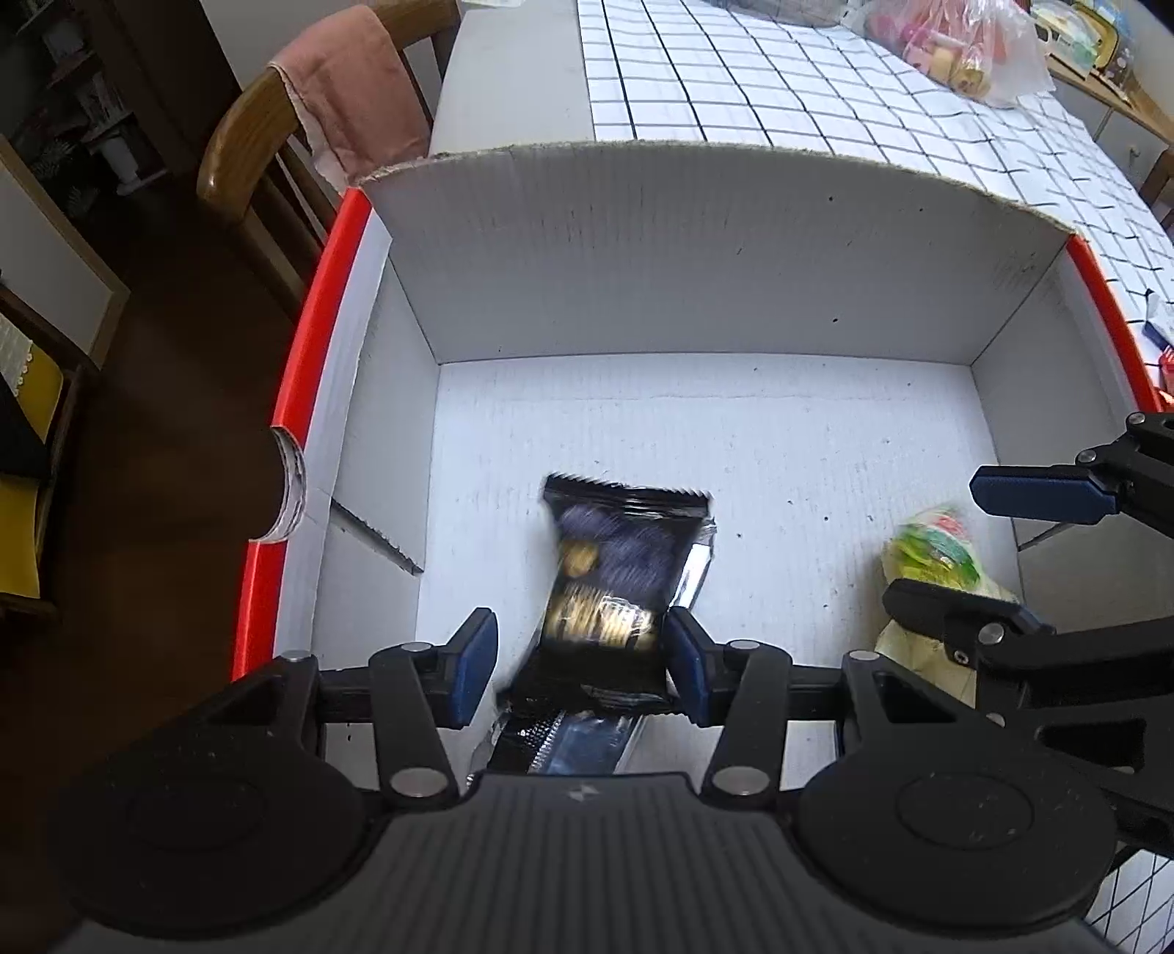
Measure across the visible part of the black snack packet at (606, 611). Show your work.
Actual size ≈ 6.4 cm
Endpoints: (590, 710), (628, 486)
Apparent size = √((628 - 590)² + (710 - 486)²) = 227 px
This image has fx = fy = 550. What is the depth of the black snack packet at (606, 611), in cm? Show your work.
Depth = focal length × actual size / apparent size = 550 × 6.4 / 227 = 15.5 cm
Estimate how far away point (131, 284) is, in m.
1.364
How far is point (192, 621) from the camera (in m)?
0.925
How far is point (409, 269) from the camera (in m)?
0.186
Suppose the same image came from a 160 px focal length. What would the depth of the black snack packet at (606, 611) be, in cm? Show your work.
Depth = focal length × actual size / apparent size = 160 × 6.4 / 227 = 4.5 cm
